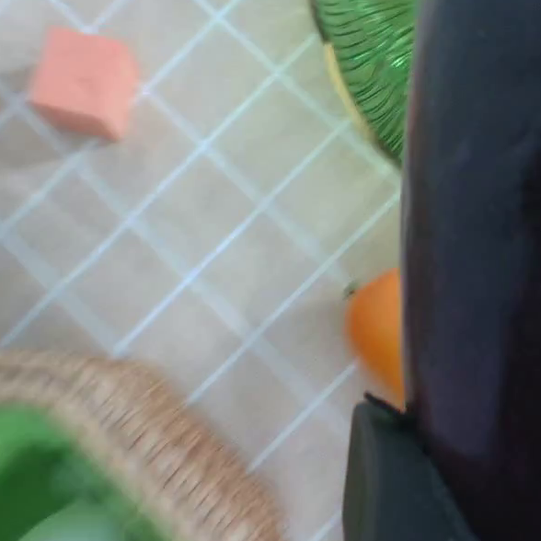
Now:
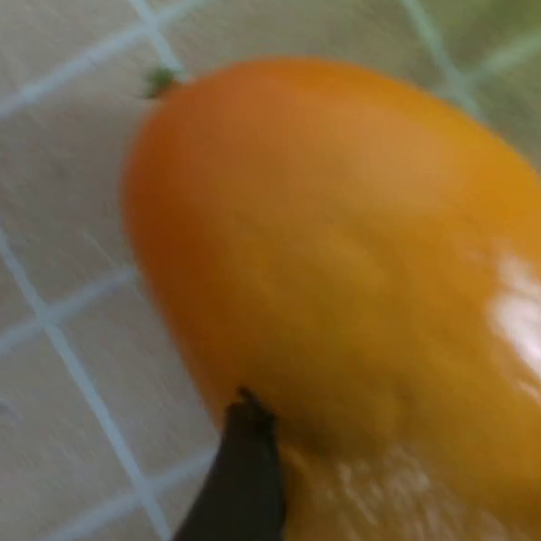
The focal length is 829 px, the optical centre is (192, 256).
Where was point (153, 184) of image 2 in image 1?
[364, 332]
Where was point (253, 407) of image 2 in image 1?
on the gripper
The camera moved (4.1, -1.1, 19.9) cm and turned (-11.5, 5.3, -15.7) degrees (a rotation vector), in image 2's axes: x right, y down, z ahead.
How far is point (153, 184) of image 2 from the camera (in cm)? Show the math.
Match in image 1: (364, 332)
Lens distortion: small
Without the rotation = (364, 332) rotated by (11.5, -5.3, 15.7) degrees = (282, 200)
Parallax in x = 282 - 153 = 129 px
Pixels from centre = 282 - 192 = 90 px
Depth = (focal length · move right - pixels from centre · move ahead) / parallax = (829 · 4.1 - 90 · 19.9) / 129 = (3398.9 - 1791) / 129 = 1607.9 / 129 = 12.5 cm
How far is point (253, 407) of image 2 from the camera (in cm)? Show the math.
Match in image 1: it moves with the camera, so can't triangulate
Estimated depth ≈ 11.2 cm
